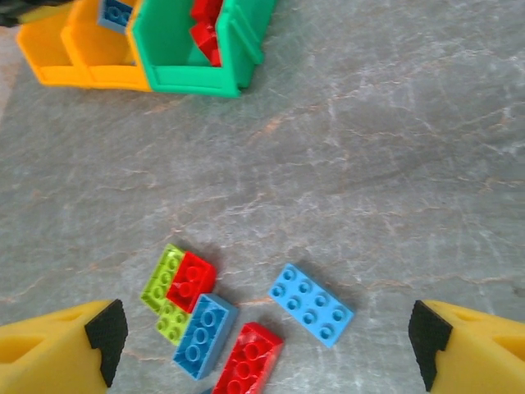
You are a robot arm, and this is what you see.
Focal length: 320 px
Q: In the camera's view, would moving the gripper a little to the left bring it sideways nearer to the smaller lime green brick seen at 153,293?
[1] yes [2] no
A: [1]
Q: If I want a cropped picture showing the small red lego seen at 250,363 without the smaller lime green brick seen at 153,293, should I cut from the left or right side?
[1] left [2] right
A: [1]
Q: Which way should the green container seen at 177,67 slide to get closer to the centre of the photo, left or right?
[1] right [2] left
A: [1]
